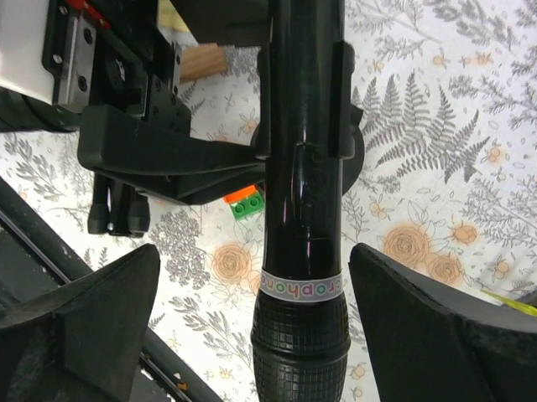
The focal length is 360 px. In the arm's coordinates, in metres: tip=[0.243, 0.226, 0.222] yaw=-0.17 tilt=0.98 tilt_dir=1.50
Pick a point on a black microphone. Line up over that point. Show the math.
Black microphone: at (300, 318)
Going straight down, the gripper lands at: (288, 243)
Offset right in the picture: about 0.019 m
Offset up in the picture: about -0.025 m
Picture right, in the arm's axes = (cos(yaw), sin(yaw)) = (cos(-0.17), sin(-0.17)) = (0.986, -0.169)
Picture up, in the arm's axes = (-sin(yaw), cos(yaw)) = (0.169, 0.986)
Move = offset right * picture right + offset up * picture up = 0.019 * (0.986, -0.169) + (-0.025) * (0.169, 0.986) = (0.015, -0.028) m
New position = tip + move = (0.243, 0.226) + (0.015, -0.028) = (0.258, 0.198) m
Distance to move = sqrt(0.015^2 + (-0.028)^2) = 0.032 m
Lined up to begin with (within 0.02 m)? 0.032 >= 0.02, so no
